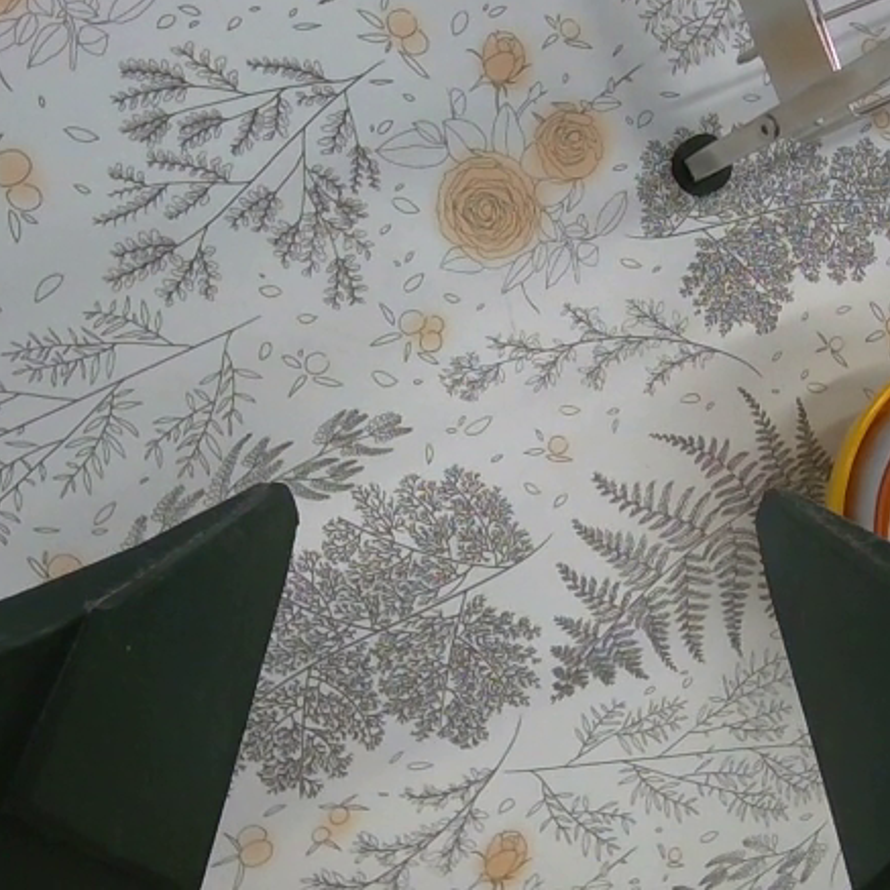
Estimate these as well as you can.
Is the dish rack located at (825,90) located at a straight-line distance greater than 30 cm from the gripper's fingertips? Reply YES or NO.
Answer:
NO
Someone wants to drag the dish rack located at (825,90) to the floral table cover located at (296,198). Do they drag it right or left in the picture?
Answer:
left
